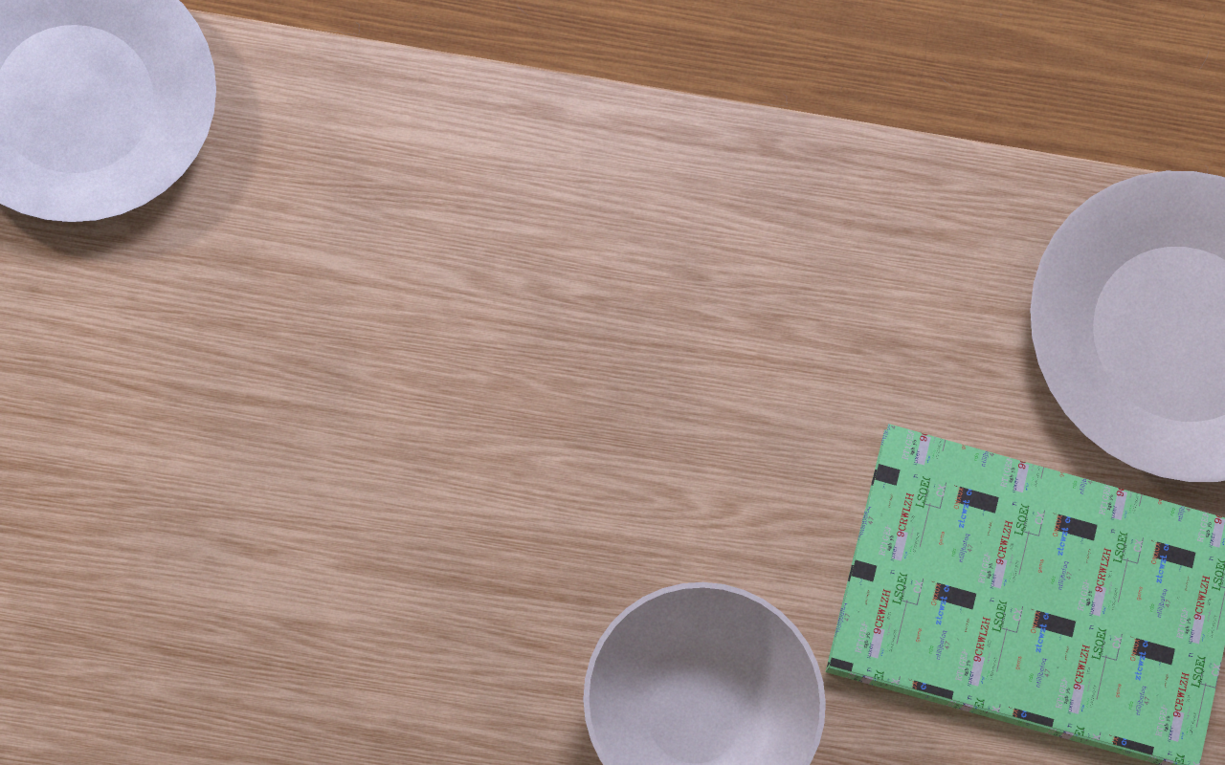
Question: Determine whether the bowl at (703, 683) is positioned at a distance of less than 300 centimeters from the camera.
1. No
2. Yes
Answer: 2

Question: Determine whether the surface at (767, 605) is located at a distance greater than 90 centimeters from the camera.
1. Yes
2. No
Answer: 1

Question: what depth is the surface at (598, 683) at
1. 200 centimeters
2. 424 centimeters
Answer: 1

Question: How far does the camera sit from the surface at (584, 311)?
1. 209 centimeters
2. 354 centimeters
Answer: 1

Question: Judging from the image, how far is the bowl at (703, 683) from the surface at (767, 605)?
1. 4 centimeters
2. 6 centimeters
3. 3 centimeters
Answer: 2

Question: distance from the surface at (584, 311) to the surface at (598, 683)?
1. 13 centimeters
2. 35 centimeters
3. 22 centimeters
Answer: 3

Question: Estimate how far from the lens the surface at (856, 294) is.
1. 211 centimeters
2. 435 centimeters
3. 1844 centimeters
4. 895 centimeters
Answer: 1

Question: Camera-to-surface at (648, 611) range?
1. 201 centimeters
2. 116 centimeters
Answer: 1

